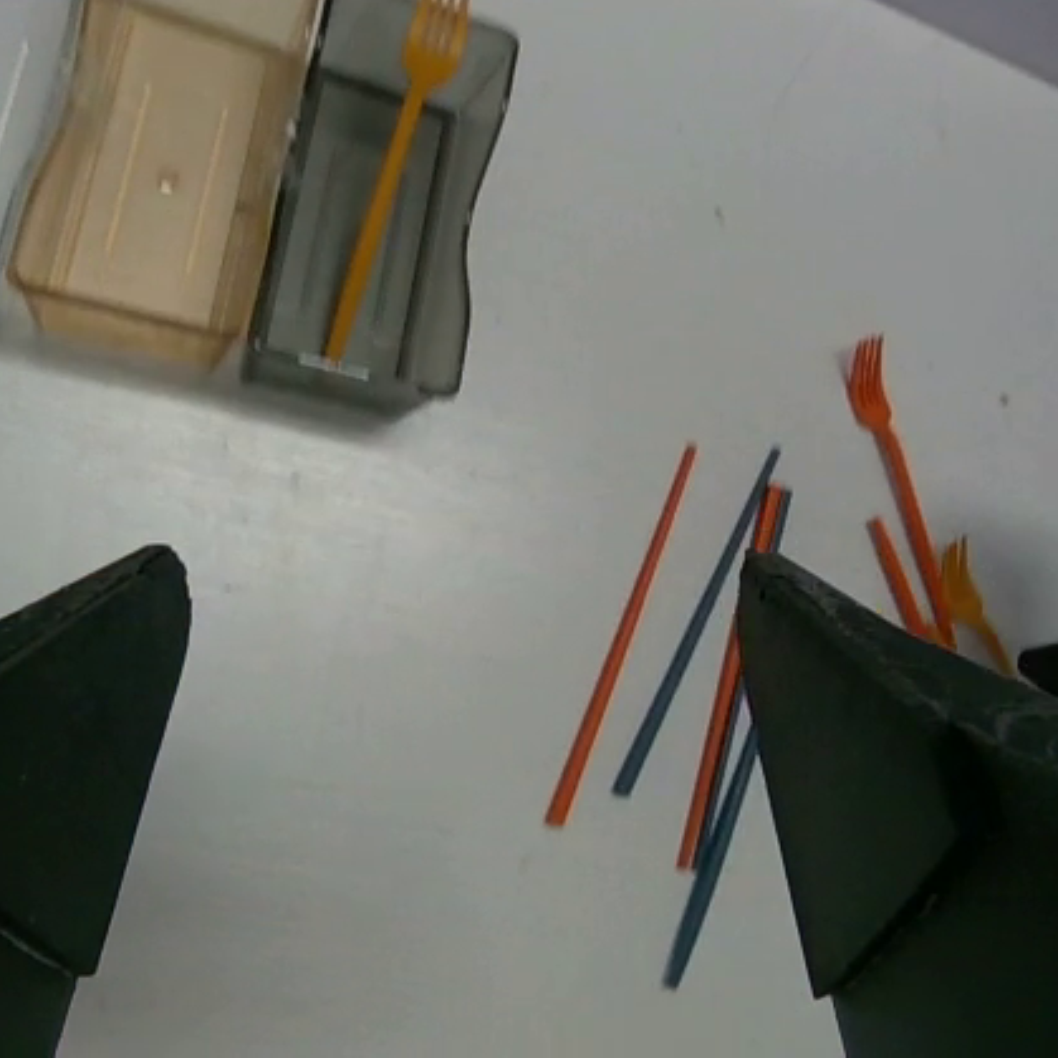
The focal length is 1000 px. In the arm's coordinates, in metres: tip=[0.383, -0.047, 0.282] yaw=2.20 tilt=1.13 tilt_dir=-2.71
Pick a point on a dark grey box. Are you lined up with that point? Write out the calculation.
Dark grey box: at (385, 314)
Going straight down, the gripper lands at: (221, 629)
Gap right in the picture ≈ 0.061 m
Gap up in the picture ≈ 0.138 m
Picture right, in the arm's axes = (cos(yaw), sin(yaw)) = (cos(2.20), sin(2.20)) = (-0.589, 0.808)
Picture up, in the arm's axes = (-sin(yaw), cos(yaw)) = (-0.808, -0.589)
Move = gap right × picture right + gap up × picture up = 0.061 × (-0.589, 0.808) + 0.138 × (-0.808, -0.589) = (-0.147, -0.032) m
Goal = tip + move = (0.383, -0.047) + (-0.147, -0.032) = (0.236, -0.079) m
Length of the move = √((-0.147)² + (-0.032)²) = 0.150 m
Lined up (within 0.02 m)? 0.150 ≥ 0.02, so no
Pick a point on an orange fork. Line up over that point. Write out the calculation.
Orange fork: at (385, 178)
Going straight down, the gripper lands at: (221, 629)
Gap right in the picture ≈ 0.049 m
Gap up in the picture ≈ 0.183 m
Picture right, in the arm's axes = (cos(yaw), sin(yaw)) = (cos(2.20), sin(2.20)) = (-0.589, 0.808)
Picture up, in the arm's axes = (-sin(yaw), cos(yaw)) = (-0.808, -0.589)
Move = gap right × picture right + gap up × picture up = 0.049 × (-0.589, 0.808) + 0.183 × (-0.808, -0.589) = (-0.177, -0.068) m
Goal = tip + move = (0.383, -0.047) + (-0.177, -0.068) = (0.206, -0.115) m
Length of the move = √((-0.177)² + (-0.068)²) = 0.190 m
Lined up before moving (within 0.02 m)? 0.190 ≥ 0.02, so no
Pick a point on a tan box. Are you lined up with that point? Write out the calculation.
Tan box: at (172, 124)
Going straight down, the gripper lands at: (221, 629)
Gap right in the picture ≈ -0.034 m
Gap up in the picture ≈ 0.210 m
Picture right, in the arm's axes = (cos(yaw), sin(yaw)) = (cos(2.20), sin(2.20)) = (-0.589, 0.808)
Picture up, in the arm's axes = (-sin(yaw), cos(yaw)) = (-0.808, -0.589)
Move = gap right × picture right + gap up × picture up = -0.034 × (-0.589, 0.808) + 0.210 × (-0.808, -0.589) = (-0.150, -0.151) m
Goal = tip + move = (0.383, -0.047) + (-0.150, -0.151) = (0.233, -0.198) m
Length of the move = √((-0.150)² + (-0.151)²) = 0.213 m
Lined up (within 0.02 m)? 0.213 ≥ 0.02, so no
